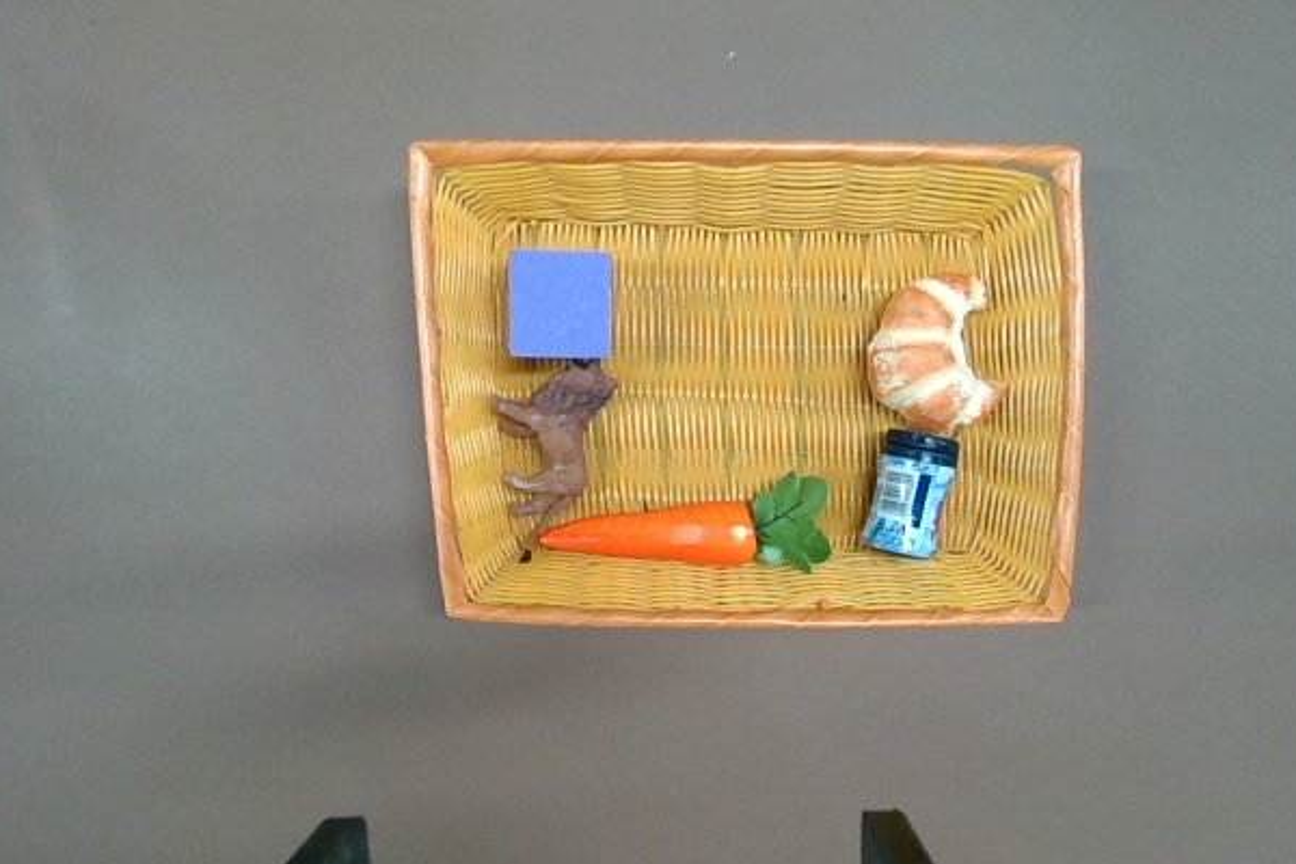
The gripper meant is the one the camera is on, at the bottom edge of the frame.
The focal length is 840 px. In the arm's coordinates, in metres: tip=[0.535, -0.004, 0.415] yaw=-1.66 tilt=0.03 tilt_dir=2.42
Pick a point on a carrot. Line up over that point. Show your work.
Carrot: at (772, 530)
Spot straight below the gripper: (661, 532)
Gap right in the image ≈ 0.071 m
Gap up in the image ≈ 0.001 m
Image right, in the arm's axes = (cos(yaw), sin(yaw)) = (cos(-1.66), sin(-1.66)) = (-0.089, -0.996)
Image up, in the arm's axes = (-sin(yaw), cos(yaw)) = (0.996, -0.089)
Move = gap right · image right + gap up · image up = 0.071 · (-0.089, -0.996) + 0.001 · (0.996, -0.089) = (-0.005, -0.071) m
New position = tip + move = (0.535, -0.004) + (-0.005, -0.071) = (0.530, -0.075) m
Distance to move = √((-0.005)² + (-0.071)²) = 0.071 m
Lined up before moving (within 0.02 m)? 0.071 ≥ 0.02, so no
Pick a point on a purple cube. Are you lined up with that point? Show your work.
Purple cube: at (556, 290)
Spot straight below the gripper: (661, 532)
Gap right in the image ≈ -0.059 m
Gap up in the image ≈ 0.149 m
Image right, in the arm's axes = (cos(yaw), sin(yaw)) = (cos(-1.66), sin(-1.66)) = (-0.089, -0.996)
Image up, in the arm's axes = (-sin(yaw), cos(yaw)) = (0.996, -0.089)
Move = gap right · image right + gap up · image up = -0.059 · (-0.089, -0.996) + 0.149 · (0.996, -0.089) = (0.154, 0.046) m
New position = tip + move = (0.535, -0.004) + (0.154, 0.046) = (0.689, 0.042) m
Distance to move = √(0.154² + 0.046²) = 0.161 m
Lined up (within 0.02 m)? 0.161 ≥ 0.02, so no
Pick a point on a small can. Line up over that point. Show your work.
Small can: at (916, 474)
Spot straight below the gripper: (661, 532)
Gap right in the image ≈ 0.160 m
Gap up in the image ≈ 0.038 m
Image right, in the arm's axes = (cos(yaw), sin(yaw)) = (cos(-1.66), sin(-1.66)) = (-0.089, -0.996)
Image up, in the arm's axes = (-sin(yaw), cos(yaw)) = (0.996, -0.089)
Move = gap right · image right + gap up · image up = 0.160 · (-0.089, -0.996) + 0.038 · (0.996, -0.089) = (0.024, -0.163) m
New position = tip + move = (0.535, -0.004) + (0.024, -0.163) = (0.559, -0.167) m
Distance to move = √(0.024² + (-0.163)²) = 0.165 m
Lined up before moving (within 0.02 m)? 0.165 ≥ 0.02, so no
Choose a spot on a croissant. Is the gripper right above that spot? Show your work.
Croissant: at (916, 355)
Spot straight below the gripper: (661, 532)
Gap right in the image ≈ 0.159 m
Gap up in the image ≈ 0.112 m
Image right, in the arm's axes = (cos(yaw), sin(yaw)) = (cos(-1.66), sin(-1.66)) = (-0.089, -0.996)
Image up, in the arm's axes = (-sin(yaw), cos(yaw)) = (0.996, -0.089)
Move = gap right · image right + gap up · image up = 0.159 · (-0.089, -0.996) + 0.112 · (0.996, -0.089) = (0.097, -0.168) m
New position = tip + move = (0.535, -0.004) + (0.097, -0.168) = (0.632, -0.172) m
Distance to move = √(0.097² + (-0.168)²) = 0.194 m
Lined up (within 0.02 m)? 0.194 ≥ 0.02, so no
